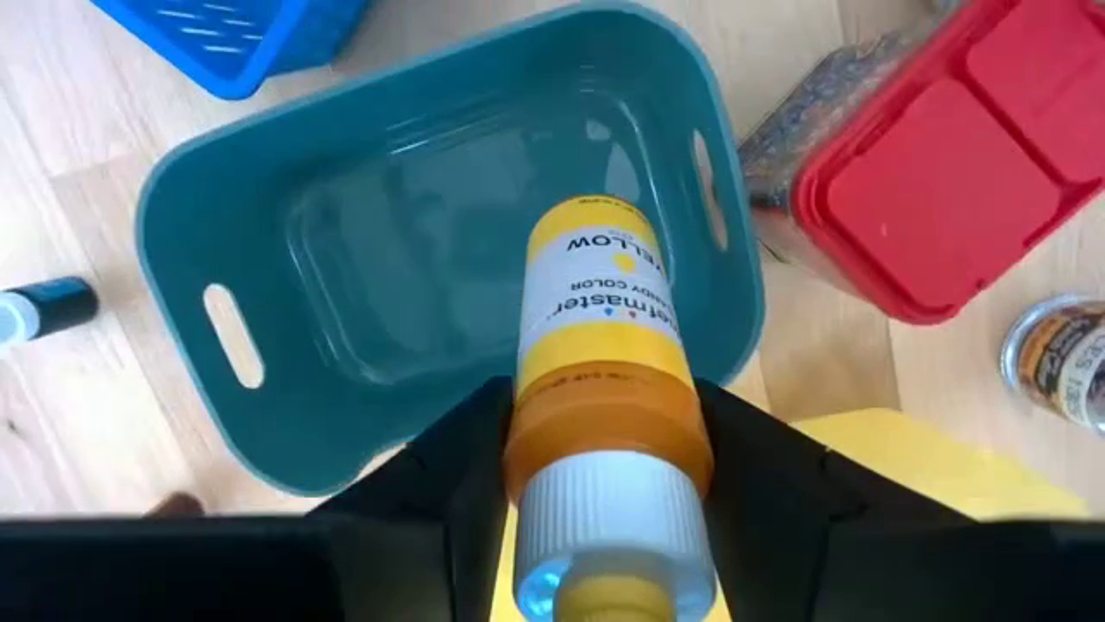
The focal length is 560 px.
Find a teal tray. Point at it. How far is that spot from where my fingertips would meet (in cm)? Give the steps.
Where the fingertips would meet: at (604, 404), depth ≈ 10.9 cm
Teal tray: at (354, 206), depth ≈ 19.7 cm
Ahead = object depth - fingertip depth = 19.7 - 10.9 = 8.8 cm
Right of the fingertips ≈ -7.9 cm
Down from the fingertips ≈ -5.4 cm
Total distance = sqrt(ahead^2 + right^2 + down^2) = sqrt(8.8^2 + (-7.9)^2 + (-5.4)^2) = 13.0 cm
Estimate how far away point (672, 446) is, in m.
0.081
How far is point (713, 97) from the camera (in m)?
0.129
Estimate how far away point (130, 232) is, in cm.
20.9
